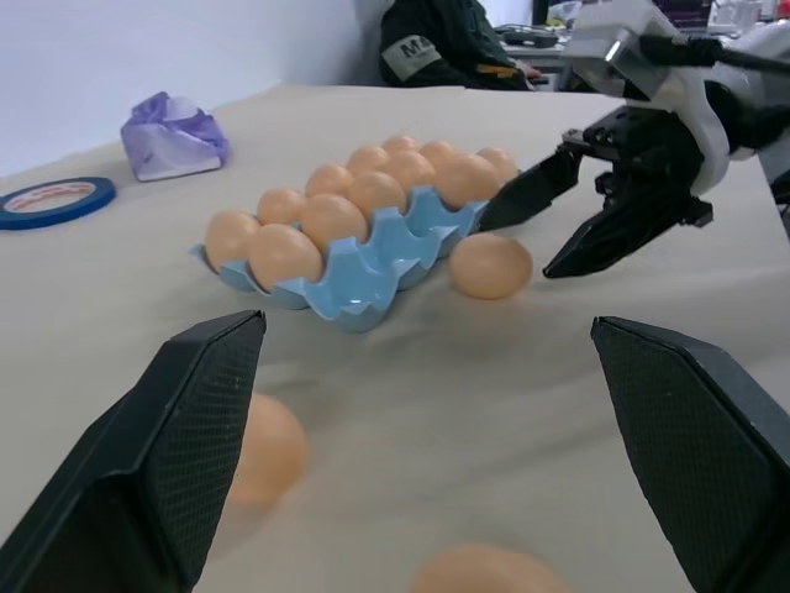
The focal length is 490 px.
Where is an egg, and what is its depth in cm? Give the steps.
Location: (284, 253)
Edge pixels: (248, 261), (316, 248)
Apparent size = sqrt((316 - 248)**2 + (261 - 248)**2) = 69 px
Real size ~ 4.0 cm
Depth = focal length * real size / apparent size = 490 * 4.0 / 69 = 28.4 cm
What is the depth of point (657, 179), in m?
0.249
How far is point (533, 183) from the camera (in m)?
0.312
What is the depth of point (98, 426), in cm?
6.2
